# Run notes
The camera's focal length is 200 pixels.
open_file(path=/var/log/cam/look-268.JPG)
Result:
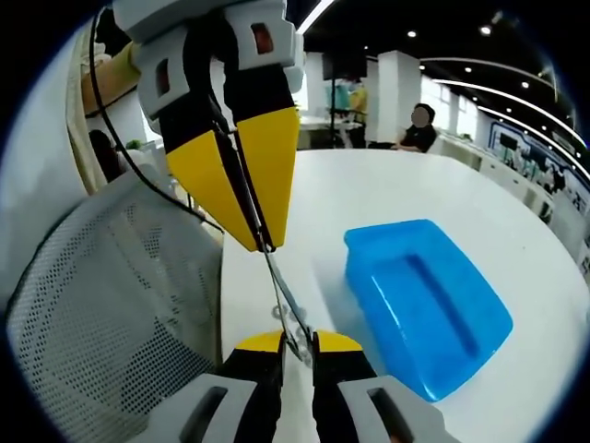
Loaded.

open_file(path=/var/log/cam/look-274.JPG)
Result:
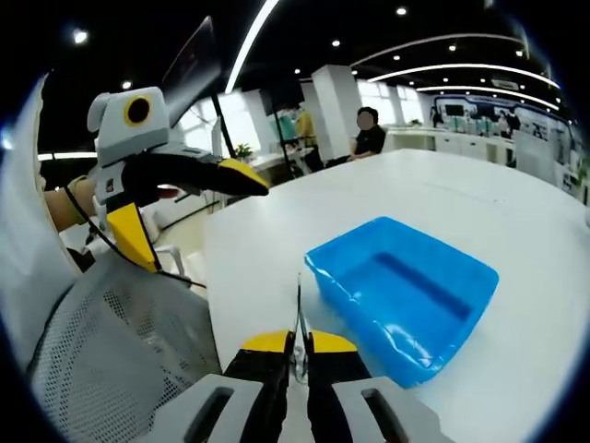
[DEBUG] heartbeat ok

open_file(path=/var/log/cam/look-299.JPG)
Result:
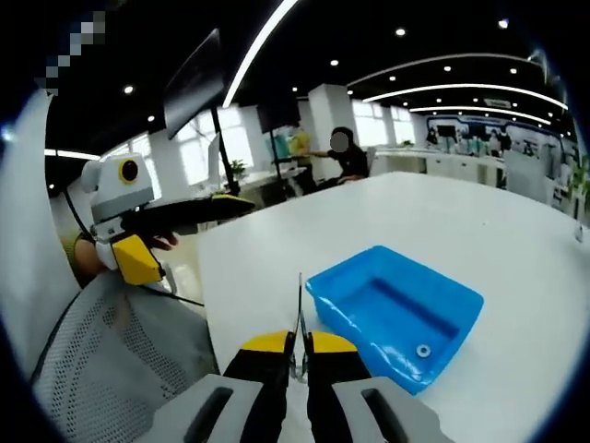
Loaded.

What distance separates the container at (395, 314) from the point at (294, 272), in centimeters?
18.3
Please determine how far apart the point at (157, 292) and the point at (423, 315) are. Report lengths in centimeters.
33.1
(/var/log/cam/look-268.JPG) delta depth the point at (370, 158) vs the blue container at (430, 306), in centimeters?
42.8
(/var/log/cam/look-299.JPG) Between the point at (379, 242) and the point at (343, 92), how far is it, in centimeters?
450.3
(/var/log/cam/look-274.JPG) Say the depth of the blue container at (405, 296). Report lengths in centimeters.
17.8
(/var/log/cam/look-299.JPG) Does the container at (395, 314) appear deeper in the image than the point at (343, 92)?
no
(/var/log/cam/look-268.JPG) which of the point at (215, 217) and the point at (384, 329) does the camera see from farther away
point at (384, 329)
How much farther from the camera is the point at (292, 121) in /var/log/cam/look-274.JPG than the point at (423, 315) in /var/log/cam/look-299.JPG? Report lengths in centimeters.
144.5
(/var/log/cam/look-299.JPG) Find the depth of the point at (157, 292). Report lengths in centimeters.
19.9
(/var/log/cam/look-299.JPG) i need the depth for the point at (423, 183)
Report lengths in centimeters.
72.8
